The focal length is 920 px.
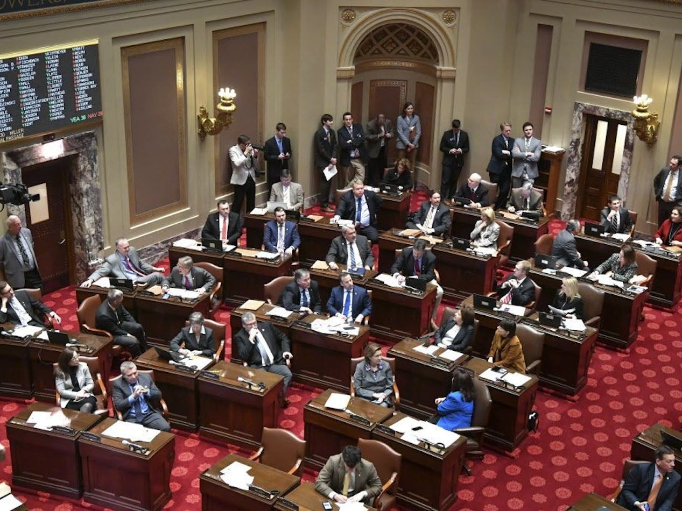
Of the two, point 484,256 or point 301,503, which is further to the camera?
point 484,256

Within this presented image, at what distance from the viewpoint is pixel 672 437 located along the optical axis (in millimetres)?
8240

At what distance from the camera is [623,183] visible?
49.4 ft

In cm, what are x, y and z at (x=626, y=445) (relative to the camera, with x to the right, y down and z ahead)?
(297, 198, 962)

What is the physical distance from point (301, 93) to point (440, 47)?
262cm

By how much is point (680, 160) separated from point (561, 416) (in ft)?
18.4

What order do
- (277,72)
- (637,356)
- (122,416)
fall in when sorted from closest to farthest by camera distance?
(122,416), (637,356), (277,72)

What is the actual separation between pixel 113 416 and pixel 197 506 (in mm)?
1949

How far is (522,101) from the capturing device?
16065 mm

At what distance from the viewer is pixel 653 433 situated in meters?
8.51

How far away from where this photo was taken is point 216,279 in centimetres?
1190

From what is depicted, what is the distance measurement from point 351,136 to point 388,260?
350 cm

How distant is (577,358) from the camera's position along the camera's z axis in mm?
10290

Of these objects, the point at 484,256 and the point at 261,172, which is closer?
the point at 484,256

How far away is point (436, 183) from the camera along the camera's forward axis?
16.8 metres

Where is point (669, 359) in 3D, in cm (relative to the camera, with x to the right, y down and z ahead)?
(407, 129, 1145)

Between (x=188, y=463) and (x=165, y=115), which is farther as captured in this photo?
(x=165, y=115)

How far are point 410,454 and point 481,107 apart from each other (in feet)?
29.7

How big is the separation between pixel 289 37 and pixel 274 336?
257 inches

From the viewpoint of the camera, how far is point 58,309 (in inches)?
485

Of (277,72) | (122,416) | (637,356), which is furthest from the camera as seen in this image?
(277,72)

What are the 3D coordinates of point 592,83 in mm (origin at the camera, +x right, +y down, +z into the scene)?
(4124, -2822, 15165)

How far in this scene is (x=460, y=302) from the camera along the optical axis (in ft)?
41.6
